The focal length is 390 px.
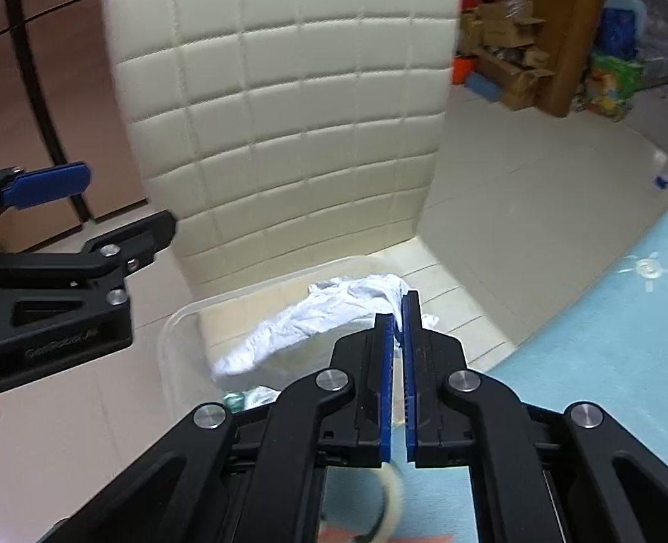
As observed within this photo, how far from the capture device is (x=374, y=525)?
14.9 cm

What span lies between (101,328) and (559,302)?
4.199ft

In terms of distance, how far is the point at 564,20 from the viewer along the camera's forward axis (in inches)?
56.39

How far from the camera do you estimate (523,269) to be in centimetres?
119.6

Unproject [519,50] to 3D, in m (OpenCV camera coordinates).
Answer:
(0.973, -1.173, 1.671)

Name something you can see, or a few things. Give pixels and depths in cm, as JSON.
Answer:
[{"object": "crumpled white tissue", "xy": [329, 319], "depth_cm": 11.9}]

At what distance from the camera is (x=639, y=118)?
1.913 m

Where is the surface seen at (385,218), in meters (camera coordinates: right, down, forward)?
(0.079, -0.081, 0.591)

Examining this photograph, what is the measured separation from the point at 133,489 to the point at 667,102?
3.786 meters

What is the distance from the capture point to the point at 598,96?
1.784 metres

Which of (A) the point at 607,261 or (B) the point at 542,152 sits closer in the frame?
(A) the point at 607,261

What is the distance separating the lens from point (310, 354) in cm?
12.9

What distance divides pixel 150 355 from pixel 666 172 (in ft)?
8.339

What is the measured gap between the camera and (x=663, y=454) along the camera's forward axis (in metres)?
0.146

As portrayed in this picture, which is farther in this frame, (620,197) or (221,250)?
(620,197)

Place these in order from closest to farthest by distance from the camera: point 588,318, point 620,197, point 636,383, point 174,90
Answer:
point 636,383
point 588,318
point 174,90
point 620,197

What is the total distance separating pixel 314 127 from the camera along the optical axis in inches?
16.66

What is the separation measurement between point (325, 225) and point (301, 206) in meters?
0.059
